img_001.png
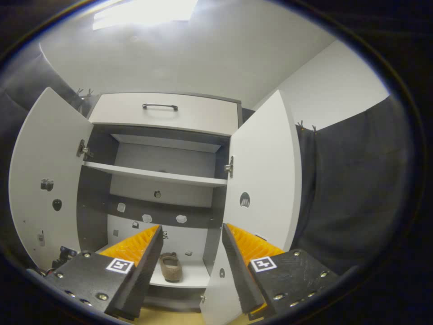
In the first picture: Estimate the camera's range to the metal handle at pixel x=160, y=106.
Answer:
Around 413 mm.
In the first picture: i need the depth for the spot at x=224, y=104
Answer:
Around 480 mm.
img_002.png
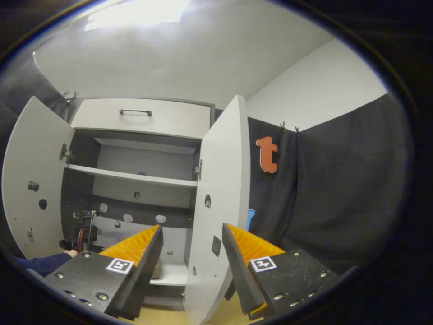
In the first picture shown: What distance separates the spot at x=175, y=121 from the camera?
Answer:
Around 410 mm.
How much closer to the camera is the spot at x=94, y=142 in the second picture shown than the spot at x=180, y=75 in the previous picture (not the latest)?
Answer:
1240 mm.
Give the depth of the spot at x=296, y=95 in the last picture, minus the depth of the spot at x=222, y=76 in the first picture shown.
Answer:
-456 mm.
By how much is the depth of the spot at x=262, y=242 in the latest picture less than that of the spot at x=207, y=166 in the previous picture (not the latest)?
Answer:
599 mm.
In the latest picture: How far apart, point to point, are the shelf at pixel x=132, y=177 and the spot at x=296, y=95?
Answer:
Around 1842 mm.
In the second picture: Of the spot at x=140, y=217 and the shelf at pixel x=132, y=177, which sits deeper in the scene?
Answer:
The spot at x=140, y=217.
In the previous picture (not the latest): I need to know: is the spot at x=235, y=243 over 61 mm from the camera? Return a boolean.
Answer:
True
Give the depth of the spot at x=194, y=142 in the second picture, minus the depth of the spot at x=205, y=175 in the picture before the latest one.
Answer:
-197 mm.
